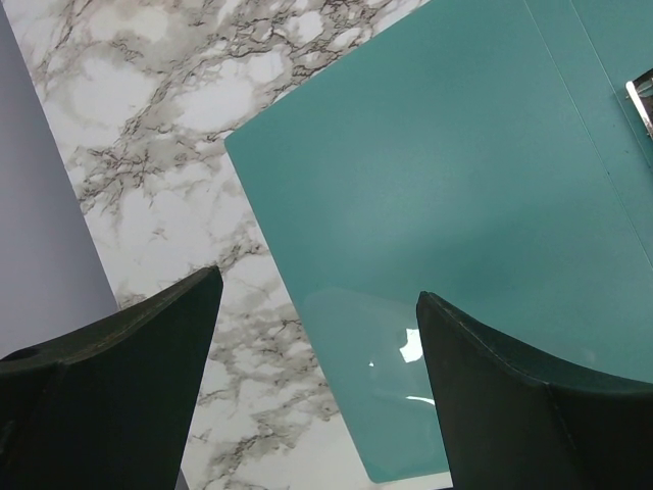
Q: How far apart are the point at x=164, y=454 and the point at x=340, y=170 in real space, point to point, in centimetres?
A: 22.9 centimetres
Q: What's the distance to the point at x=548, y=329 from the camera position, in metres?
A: 0.259 metres
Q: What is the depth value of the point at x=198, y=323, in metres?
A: 0.135 metres
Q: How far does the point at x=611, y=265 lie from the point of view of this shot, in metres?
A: 0.242 metres
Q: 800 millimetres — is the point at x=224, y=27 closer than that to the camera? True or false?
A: True
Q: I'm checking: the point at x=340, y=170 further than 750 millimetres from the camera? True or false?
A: False
